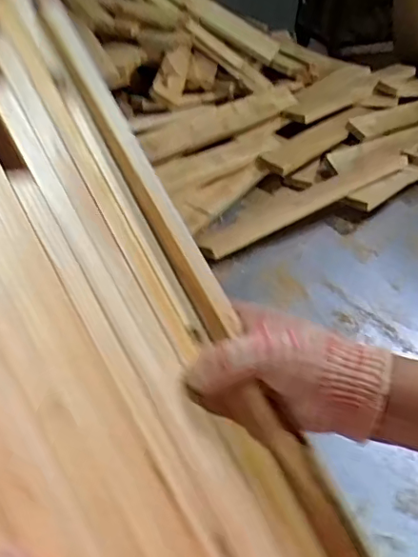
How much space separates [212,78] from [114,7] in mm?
290

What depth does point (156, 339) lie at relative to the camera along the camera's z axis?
0.355m

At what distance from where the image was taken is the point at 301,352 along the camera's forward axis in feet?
1.160

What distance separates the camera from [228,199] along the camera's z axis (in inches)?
42.40

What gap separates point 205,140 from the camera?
45.90 inches

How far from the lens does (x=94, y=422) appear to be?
0.299 m

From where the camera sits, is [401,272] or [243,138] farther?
[243,138]

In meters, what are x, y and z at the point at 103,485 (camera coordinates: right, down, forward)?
(-0.057, 0.111, 0.287)

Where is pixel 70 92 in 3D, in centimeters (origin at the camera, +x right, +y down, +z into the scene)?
(-10.2, -13.7, 38.8)

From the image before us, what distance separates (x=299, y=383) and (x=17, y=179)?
223 mm

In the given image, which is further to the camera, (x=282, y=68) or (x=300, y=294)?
(x=282, y=68)

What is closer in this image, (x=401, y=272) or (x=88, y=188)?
(x=88, y=188)

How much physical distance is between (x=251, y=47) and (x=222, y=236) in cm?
70.1

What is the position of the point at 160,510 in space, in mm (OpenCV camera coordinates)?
(-28, 132, 306)

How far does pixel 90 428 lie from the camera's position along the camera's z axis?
295 mm

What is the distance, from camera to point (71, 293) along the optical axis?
0.324 m

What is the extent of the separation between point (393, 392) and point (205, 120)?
3.009 ft

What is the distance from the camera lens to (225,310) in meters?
0.388

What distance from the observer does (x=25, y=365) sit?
284 millimetres

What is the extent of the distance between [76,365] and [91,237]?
0.089 metres

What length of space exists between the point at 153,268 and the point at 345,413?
165mm

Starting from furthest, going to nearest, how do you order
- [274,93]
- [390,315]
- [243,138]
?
[274,93]
[243,138]
[390,315]

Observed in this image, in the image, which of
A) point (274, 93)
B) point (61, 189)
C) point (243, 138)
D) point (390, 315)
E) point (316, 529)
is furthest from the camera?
point (274, 93)
